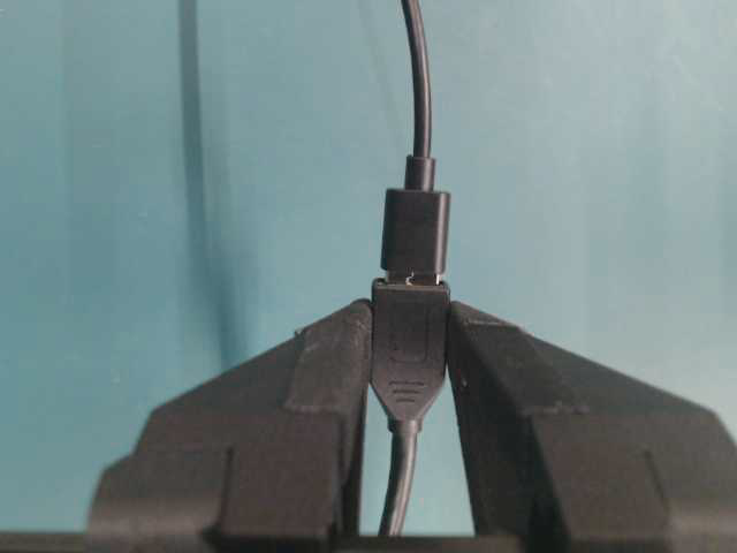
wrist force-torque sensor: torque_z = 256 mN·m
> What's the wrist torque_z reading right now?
The wrist torque_z reading is 256 mN·m.
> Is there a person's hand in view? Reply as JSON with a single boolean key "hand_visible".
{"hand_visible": false}
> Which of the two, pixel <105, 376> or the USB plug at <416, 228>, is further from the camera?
pixel <105, 376>
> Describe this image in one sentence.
A dark two-fingered gripper holds a black cable connector that is joined to another black connector, above a blue-green surface.
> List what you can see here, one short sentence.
I can see two dark gripper fingers, two joined black connectors with their cables, and a blue-green surface.
